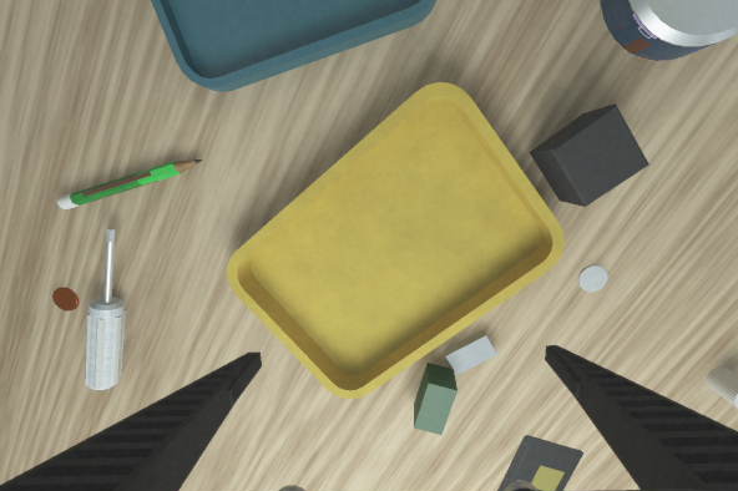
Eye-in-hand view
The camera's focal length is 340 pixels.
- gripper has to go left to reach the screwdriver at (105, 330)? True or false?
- true
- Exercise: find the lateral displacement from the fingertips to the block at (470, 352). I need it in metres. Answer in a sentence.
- Compared with the fingertips, the block at (470, 352) sits off to the side by 0.054 metres right.
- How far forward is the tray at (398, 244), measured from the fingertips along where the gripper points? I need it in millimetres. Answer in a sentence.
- The forward offset of the tray at (398, 244) from the gripper's fingertips along the tool axis is 141 millimetres.
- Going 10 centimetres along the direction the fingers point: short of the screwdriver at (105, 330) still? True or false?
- true
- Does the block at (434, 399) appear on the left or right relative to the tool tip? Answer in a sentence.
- For alignment with the block at (434, 399), the direction of travel is right.
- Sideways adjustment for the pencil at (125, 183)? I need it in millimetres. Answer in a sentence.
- I need to move sideways to line up with the pencil at (125, 183), and the move is 196 millimetres left.
